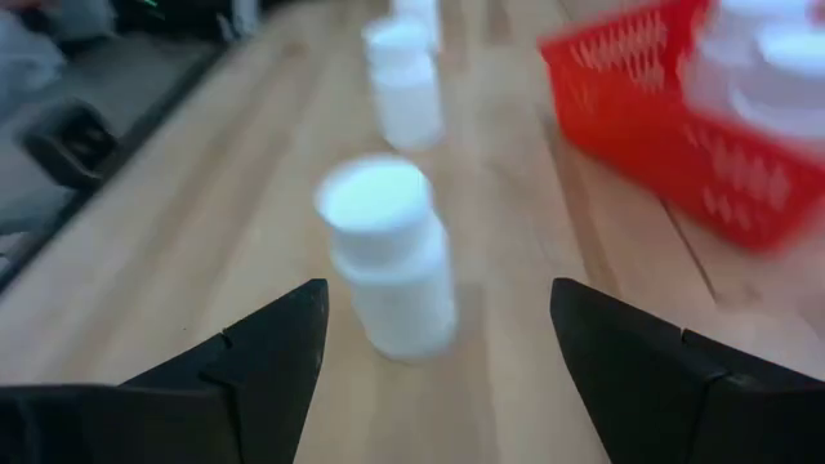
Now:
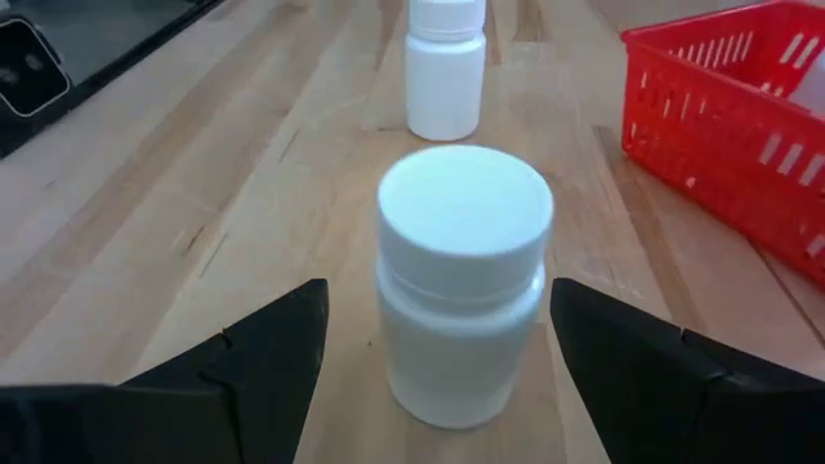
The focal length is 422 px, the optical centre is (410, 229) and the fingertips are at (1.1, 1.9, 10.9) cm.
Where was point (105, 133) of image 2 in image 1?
[150, 179]
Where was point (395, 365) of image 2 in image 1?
[368, 324]
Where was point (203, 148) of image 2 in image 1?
[227, 181]
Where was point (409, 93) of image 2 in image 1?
[380, 114]
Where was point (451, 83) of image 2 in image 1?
[411, 103]
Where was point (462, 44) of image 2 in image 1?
[414, 73]
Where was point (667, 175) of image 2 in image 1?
[596, 155]
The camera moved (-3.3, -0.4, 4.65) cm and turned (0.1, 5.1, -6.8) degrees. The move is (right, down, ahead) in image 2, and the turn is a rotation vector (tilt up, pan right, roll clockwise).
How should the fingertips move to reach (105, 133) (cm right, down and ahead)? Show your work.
Same point in image 1: (150, 179)
Lens distortion: small
Without the rotation = (150, 179) rotated by (-0.1, -5.1, 6.8) degrees = (104, 142)
Parallax in y = 142 − 133 = 9 px, too small to triangulate
Depth ≈ 24.0 cm
Right of the camera ≈ -17.6 cm
Down from the camera ≈ -5.5 cm
From the fingertips = (right, down, depth) − fingertips = (-17.6, -5.5, 24.0) − (1.1, 1.9, 10.9) = (-18.7, -7.4, 13.1) cm
Between the fingers? no
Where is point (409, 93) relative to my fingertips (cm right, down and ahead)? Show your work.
Same point in image 1: (380, 114)
Lens distortion: small
Without the rotation = (380, 114) rotated by (-0.1, -5.1, 6.8) degrees = (356, 109)
Parallax in x = 356 − 409 = -53 px
Pixels from centre = 356 − 410 = -54 px
Depth = (focal length × move right − pixels from centre × move ahead) ÷ parallax = (422 × (-3.3) − (-54) × 4.65) ÷ (-53) = (-1392.6 − (-251.1)) ÷ (-53) = -1141.5 ÷ (-53) = 21.5 cm
Right of the camera = (x − centre x) × depth ÷ focal length = (409 − 410) × 21.5 ÷ 422 = -0.1 cm
Down from the camera = (y − centre y) × depth ÷ focal length = (93 − 229) × 21.5 ÷ 422 = -6.9 cm
From the fingertips = (right, down, depth) − fingertips = (-0.1, -6.9, 21.5) − (1.1, 1.9, 10.9) = (-1.2, -8.8, 10.6) cm
Between the fingers? no
